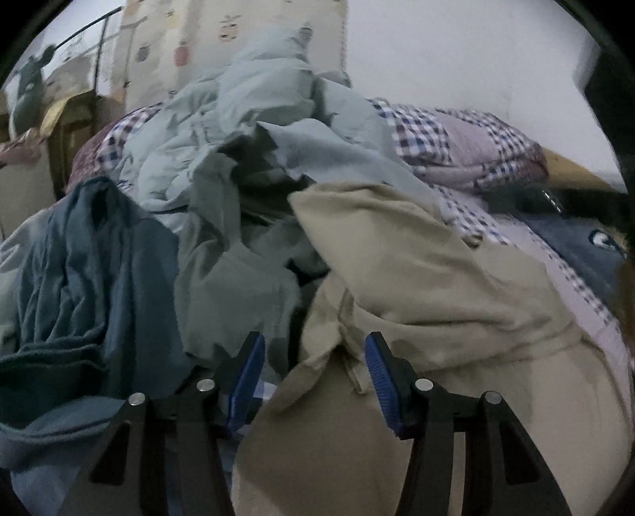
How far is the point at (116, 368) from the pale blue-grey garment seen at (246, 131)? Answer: 31.0 centimeters
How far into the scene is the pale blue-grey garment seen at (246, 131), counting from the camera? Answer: 28.2 centimeters
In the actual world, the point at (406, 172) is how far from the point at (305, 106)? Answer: 20.6 centimeters
